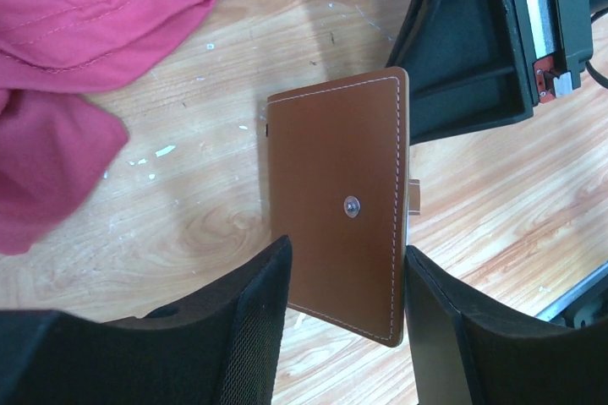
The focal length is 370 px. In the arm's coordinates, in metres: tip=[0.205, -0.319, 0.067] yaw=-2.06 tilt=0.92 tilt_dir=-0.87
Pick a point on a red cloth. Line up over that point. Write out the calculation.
Red cloth: pixel (68, 47)
Where the gripper would land: (345, 251)
Offset right in the picture ≈ -0.102 m
Offset up in the picture ≈ 0.081 m
Picture right, in the arm's axes = (cos(yaw), sin(yaw)) = (cos(-2.06), sin(-2.06)) = (-0.470, -0.883)
Picture up, in the arm's axes = (-sin(yaw), cos(yaw)) = (0.883, -0.470)
Move = offset right × picture right + offset up × picture up = -0.102 × (-0.470, -0.883) + 0.081 × (0.883, -0.470) = (0.119, 0.052) m
Goal = tip + move = (0.205, -0.319) + (0.119, 0.052) = (0.324, -0.267) m
Length of the move = √(0.119² + 0.052²) = 0.130 m
Already lined up (within 0.02 m)? 0.130 ≥ 0.02, so no
